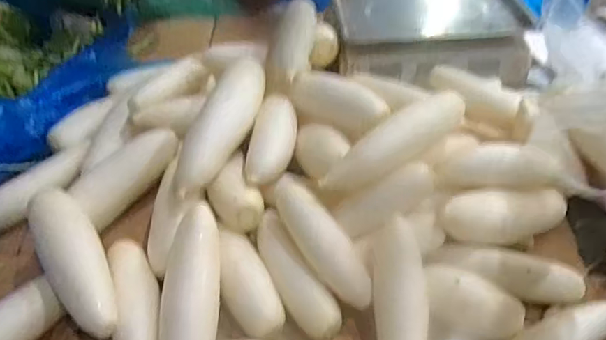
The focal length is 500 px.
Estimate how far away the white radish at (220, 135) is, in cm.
68.6
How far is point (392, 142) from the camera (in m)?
0.60
